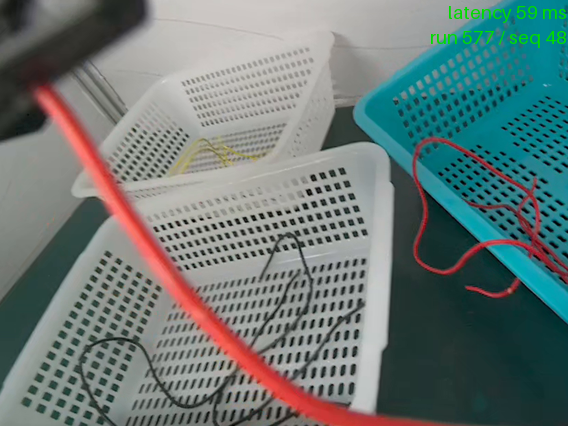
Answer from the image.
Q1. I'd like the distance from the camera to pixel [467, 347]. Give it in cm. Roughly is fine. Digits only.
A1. 37

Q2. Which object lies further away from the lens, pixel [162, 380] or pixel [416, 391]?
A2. pixel [162, 380]

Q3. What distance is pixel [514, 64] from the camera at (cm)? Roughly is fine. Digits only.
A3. 51

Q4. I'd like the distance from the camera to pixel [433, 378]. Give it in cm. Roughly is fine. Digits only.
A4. 37

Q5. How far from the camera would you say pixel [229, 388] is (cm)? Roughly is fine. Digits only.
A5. 45

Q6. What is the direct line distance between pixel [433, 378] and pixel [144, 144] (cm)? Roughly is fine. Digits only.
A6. 56

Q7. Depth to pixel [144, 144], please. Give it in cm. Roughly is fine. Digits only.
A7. 75

